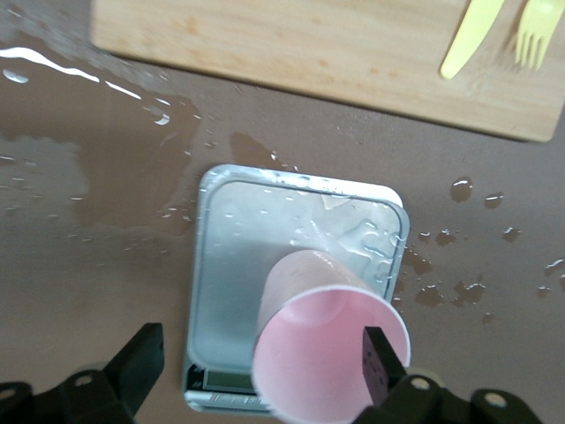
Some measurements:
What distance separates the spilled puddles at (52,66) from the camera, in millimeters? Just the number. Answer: 232
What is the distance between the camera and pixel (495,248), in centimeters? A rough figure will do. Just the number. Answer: 29
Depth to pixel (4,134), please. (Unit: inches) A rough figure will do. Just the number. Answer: 9
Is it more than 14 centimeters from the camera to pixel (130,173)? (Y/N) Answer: Y
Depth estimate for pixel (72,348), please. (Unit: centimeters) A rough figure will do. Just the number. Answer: 28
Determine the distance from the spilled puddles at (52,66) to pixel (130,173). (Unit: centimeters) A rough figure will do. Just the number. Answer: 9
